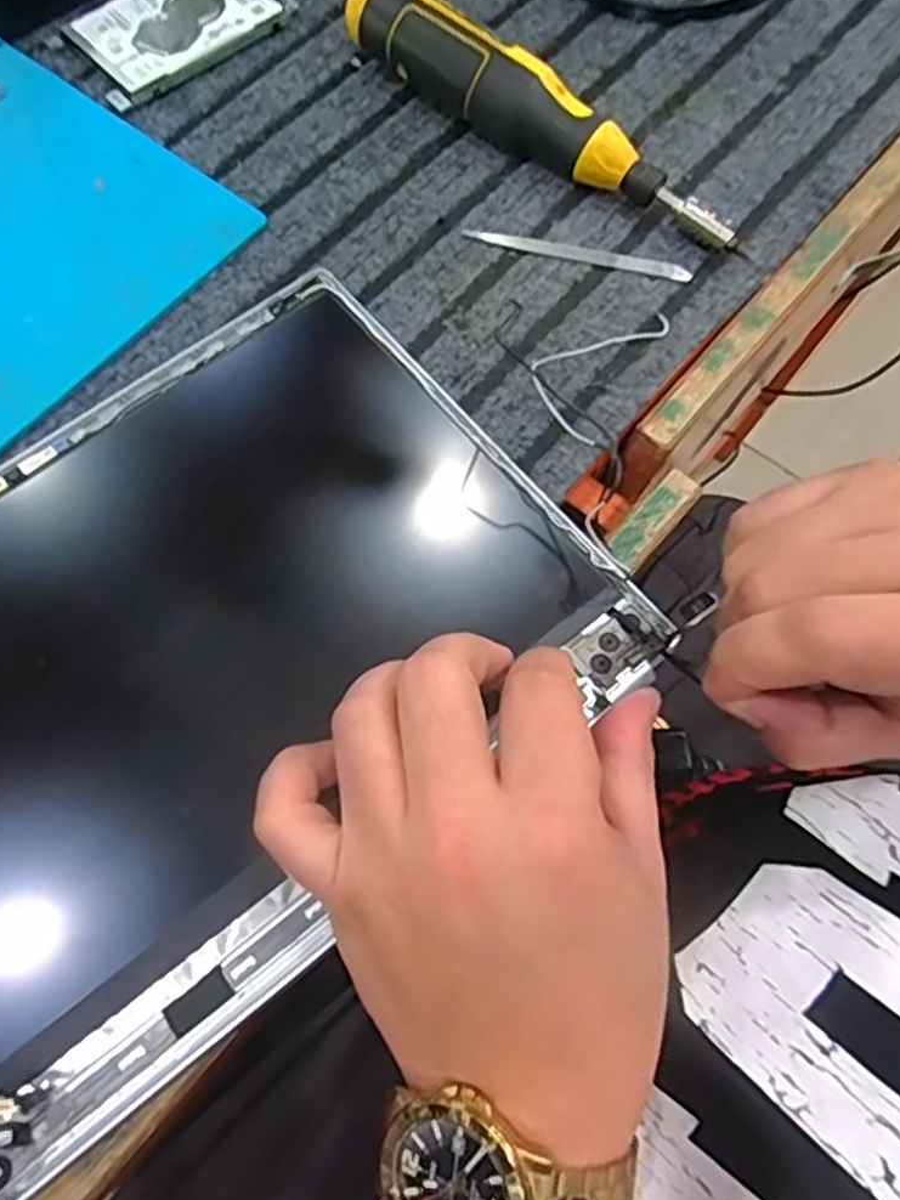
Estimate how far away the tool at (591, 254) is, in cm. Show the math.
Opposite edges: (462, 234), (691, 276)
Actual size across the view: about 10.6 cm
Apparent size = sqrt((691 - 462)^2 + (276 - 234)^2) = 233 px
Focal length: about 780 px
Distance from the camera = focal length * actual size / apparent size = 780 * 10.6 / 233 = 35.5 cm
